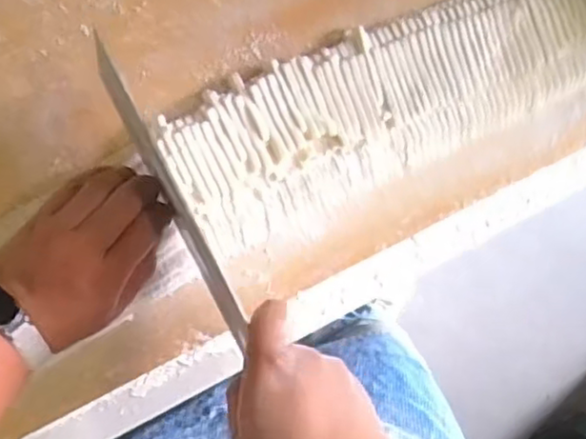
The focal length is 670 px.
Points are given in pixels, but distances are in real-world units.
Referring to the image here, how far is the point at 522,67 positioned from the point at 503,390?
1086mm

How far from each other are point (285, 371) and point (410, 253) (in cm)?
90.7

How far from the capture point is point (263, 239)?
49.5cm

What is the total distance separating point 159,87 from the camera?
490 millimetres

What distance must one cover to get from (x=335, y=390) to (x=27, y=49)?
322 mm

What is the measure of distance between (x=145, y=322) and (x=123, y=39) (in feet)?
0.676

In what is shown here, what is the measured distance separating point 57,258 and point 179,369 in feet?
0.534

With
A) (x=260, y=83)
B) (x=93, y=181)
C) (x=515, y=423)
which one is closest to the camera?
(x=93, y=181)

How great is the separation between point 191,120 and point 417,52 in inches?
6.68

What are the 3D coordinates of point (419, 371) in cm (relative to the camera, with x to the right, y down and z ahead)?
(13.6, 16.3, 71.5)

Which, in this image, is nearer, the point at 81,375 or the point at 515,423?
the point at 81,375

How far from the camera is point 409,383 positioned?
68.2 centimetres

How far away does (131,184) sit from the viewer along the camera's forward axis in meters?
0.424

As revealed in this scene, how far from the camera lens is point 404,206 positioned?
50.7 centimetres

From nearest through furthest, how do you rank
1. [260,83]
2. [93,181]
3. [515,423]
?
[93,181], [260,83], [515,423]

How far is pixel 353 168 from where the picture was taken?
0.490 meters

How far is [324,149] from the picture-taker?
0.482 meters

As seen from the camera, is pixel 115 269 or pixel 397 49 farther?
pixel 397 49

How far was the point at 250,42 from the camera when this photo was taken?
1.617ft

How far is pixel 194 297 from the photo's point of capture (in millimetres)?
500

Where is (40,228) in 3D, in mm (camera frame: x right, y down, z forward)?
(-158, 5, 424)

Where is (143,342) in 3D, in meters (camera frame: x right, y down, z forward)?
(-0.110, 0.091, 0.498)

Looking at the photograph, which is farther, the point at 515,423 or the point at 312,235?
the point at 515,423
